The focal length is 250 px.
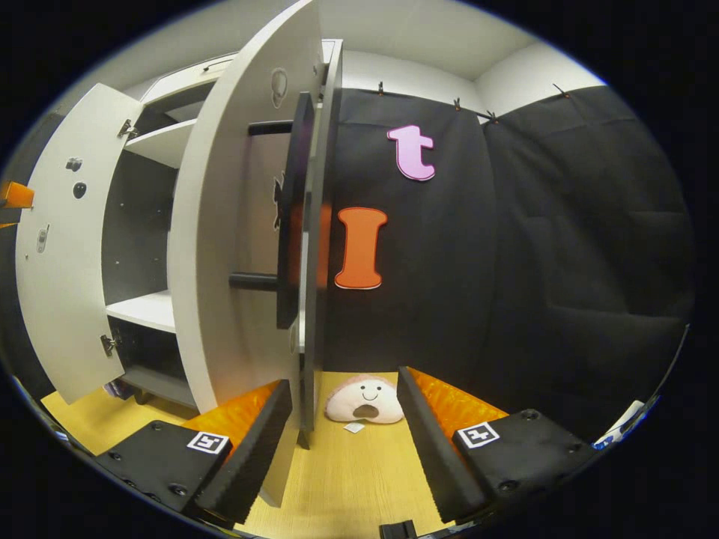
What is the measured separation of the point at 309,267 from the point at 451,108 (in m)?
1.168

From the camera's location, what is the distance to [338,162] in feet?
2.718

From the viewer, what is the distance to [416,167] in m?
0.858

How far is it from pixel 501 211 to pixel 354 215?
64.3 centimetres

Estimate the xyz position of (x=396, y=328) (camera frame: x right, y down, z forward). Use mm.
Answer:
(148, 258, 901)

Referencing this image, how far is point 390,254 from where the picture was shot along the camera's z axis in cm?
88.0

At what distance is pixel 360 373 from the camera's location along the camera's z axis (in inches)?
34.70

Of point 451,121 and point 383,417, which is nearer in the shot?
point 383,417

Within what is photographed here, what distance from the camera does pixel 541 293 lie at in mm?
709

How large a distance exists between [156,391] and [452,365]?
1074 mm

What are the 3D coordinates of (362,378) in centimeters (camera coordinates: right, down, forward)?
(1.3, 34.0, 59.9)

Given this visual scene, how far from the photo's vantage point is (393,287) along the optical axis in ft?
2.920

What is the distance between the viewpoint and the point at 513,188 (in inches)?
32.37

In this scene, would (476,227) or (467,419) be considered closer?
(467,419)

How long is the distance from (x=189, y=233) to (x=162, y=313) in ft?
1.500

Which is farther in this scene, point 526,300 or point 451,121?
point 451,121

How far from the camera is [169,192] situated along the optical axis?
55.5cm
